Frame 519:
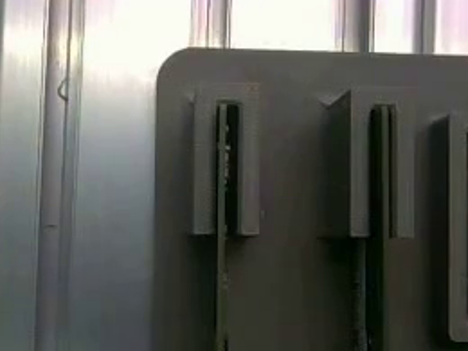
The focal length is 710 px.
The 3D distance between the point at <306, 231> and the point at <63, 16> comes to 8.8 centimetres.
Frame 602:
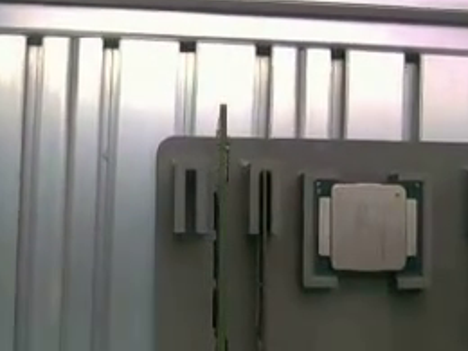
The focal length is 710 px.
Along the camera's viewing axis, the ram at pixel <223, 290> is 35.4 centimetres out.
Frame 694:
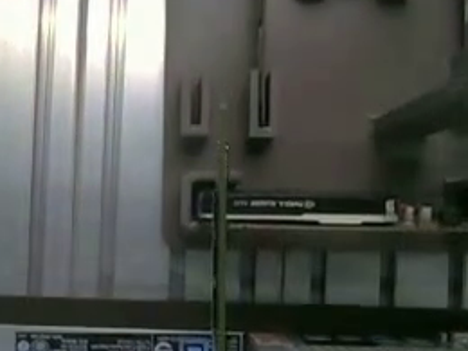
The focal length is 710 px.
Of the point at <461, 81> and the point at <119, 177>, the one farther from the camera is the point at <119, 177>.
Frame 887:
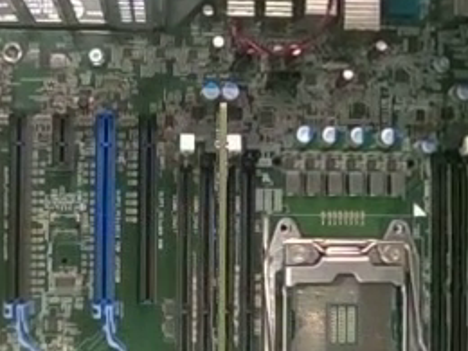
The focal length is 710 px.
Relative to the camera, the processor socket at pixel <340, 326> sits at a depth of 34.4 centimetres.
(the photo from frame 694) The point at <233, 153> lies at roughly 39.3 centimetres from the camera.
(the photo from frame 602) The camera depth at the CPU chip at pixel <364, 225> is 35.4 centimetres.
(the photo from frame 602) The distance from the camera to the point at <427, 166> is 37.6 centimetres.
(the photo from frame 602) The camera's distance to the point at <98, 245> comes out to 36.0 centimetres.
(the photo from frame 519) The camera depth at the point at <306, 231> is 18.6 centimetres.
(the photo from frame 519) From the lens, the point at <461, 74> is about 19.6 centimetres away.
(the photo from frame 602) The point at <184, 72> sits 37.6 centimetres from the camera.
